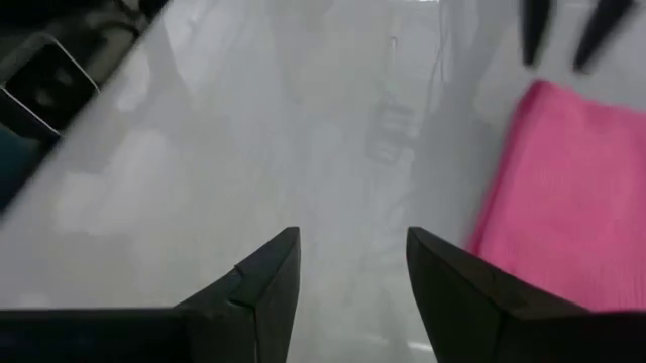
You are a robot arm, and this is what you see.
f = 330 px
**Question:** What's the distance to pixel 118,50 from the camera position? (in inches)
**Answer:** 9.4 inches from the camera.

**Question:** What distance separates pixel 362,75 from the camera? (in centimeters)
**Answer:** Estimated at 21.6 centimeters.

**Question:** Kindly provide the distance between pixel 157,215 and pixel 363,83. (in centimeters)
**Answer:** Somewhere around 14.5 centimeters.

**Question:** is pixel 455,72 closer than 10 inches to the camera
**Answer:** yes

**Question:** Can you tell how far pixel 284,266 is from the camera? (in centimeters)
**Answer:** 7.9 centimeters, roughly.

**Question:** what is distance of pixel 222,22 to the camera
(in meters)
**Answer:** Its depth is about 0.256 meters.

